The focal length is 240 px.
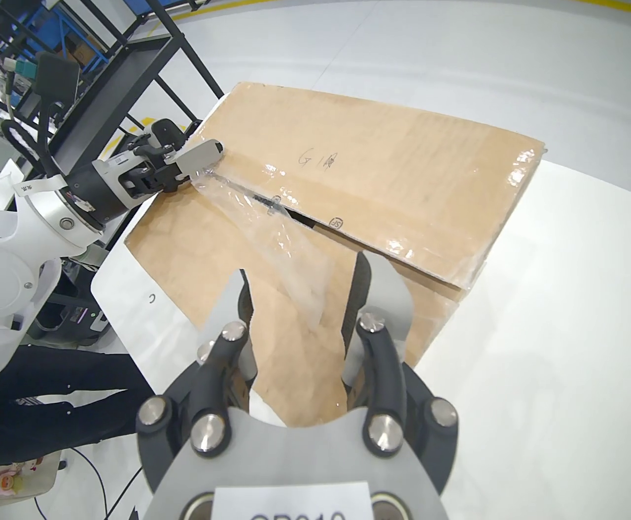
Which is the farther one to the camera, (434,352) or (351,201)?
(434,352)

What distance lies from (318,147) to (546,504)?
0.393 m

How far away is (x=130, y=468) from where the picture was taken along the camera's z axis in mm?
1153

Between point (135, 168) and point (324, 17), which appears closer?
point (135, 168)

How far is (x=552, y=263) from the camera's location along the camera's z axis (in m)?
0.251

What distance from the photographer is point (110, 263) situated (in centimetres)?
53.8

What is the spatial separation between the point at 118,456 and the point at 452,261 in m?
1.759

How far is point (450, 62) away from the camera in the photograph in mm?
1092

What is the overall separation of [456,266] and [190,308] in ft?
0.647

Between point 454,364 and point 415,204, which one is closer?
point 415,204

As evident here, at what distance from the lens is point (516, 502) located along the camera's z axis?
0.211 meters

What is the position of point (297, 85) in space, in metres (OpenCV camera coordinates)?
(-0.037, -1.164, 1.429)

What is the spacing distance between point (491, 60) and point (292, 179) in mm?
1574

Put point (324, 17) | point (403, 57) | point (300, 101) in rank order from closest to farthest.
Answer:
point (300, 101)
point (403, 57)
point (324, 17)

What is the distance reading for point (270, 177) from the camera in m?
0.200

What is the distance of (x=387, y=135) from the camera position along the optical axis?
0.555ft

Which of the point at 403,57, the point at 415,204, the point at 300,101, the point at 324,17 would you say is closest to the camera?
the point at 415,204

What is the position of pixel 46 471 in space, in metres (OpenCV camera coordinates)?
(-1.043, 0.803, 0.888)

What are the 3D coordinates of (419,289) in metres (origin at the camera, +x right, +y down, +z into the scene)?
(0.067, 0.012, 0.139)

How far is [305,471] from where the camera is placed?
0.184 ft

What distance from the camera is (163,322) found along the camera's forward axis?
432 mm

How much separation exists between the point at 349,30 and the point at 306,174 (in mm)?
1992

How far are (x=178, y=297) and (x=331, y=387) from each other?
0.150 meters
